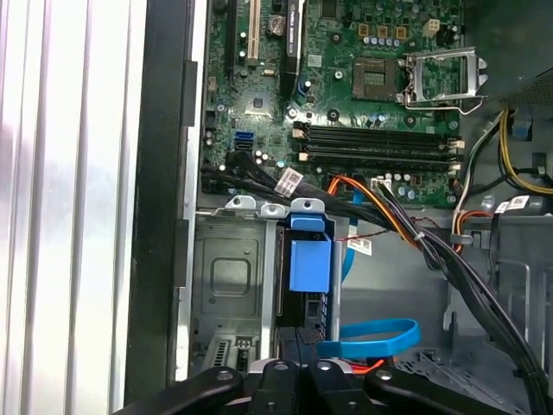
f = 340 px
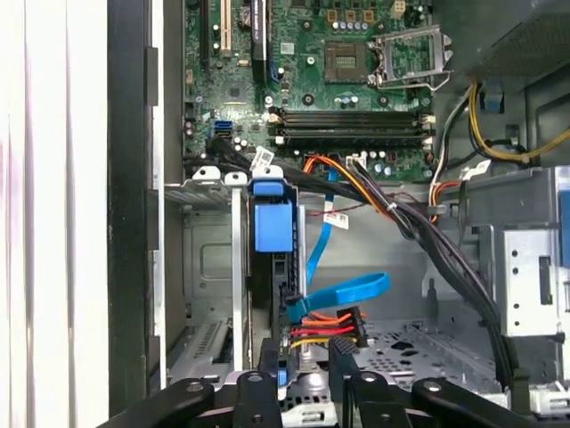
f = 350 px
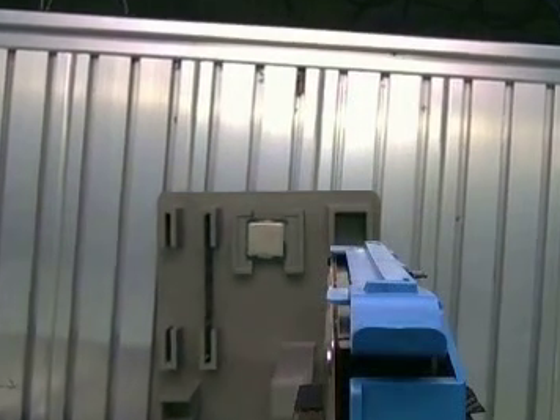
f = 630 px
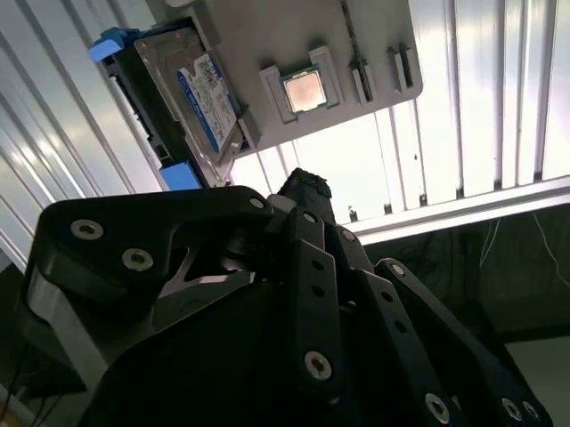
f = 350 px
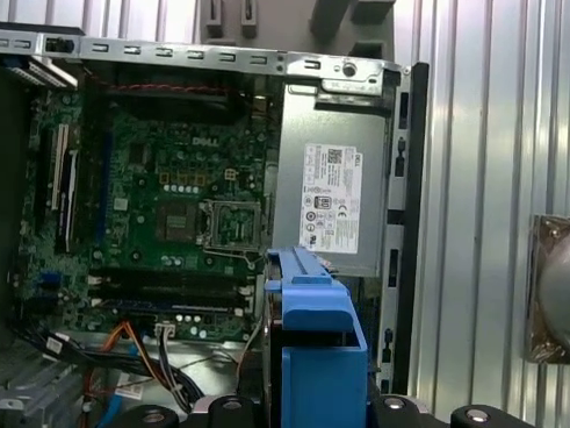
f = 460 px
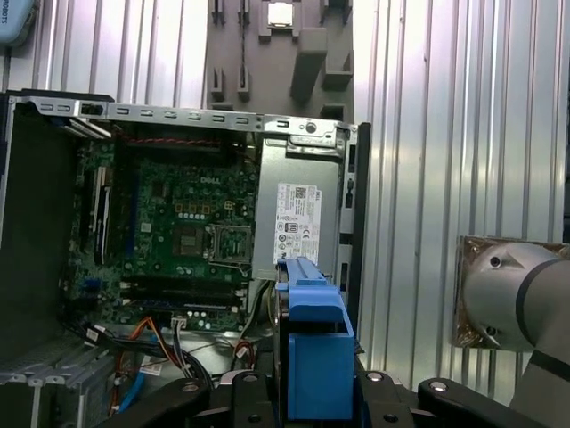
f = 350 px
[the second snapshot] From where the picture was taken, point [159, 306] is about 184 mm away.
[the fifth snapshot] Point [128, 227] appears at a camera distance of 465 mm.
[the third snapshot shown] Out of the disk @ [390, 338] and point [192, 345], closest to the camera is the disk @ [390, 338].
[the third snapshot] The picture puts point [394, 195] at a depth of 586 mm.
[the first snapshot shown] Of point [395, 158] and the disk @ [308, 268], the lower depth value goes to the disk @ [308, 268].
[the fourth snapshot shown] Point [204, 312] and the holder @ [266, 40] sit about 291 mm from each other.
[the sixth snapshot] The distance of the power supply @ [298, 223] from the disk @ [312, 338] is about 229 mm.
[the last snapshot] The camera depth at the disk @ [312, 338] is 114 mm.
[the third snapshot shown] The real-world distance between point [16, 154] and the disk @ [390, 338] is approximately 574 mm.
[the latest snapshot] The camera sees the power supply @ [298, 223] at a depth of 340 mm.
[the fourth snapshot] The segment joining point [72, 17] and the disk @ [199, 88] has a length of 173 mm.
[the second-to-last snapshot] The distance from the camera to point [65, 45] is 307 mm.
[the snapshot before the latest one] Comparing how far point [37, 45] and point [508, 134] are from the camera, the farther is point [508, 134].
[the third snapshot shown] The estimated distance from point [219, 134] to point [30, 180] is 185 mm.
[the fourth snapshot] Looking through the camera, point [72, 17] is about 315 mm away.
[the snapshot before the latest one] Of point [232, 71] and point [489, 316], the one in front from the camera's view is point [232, 71].
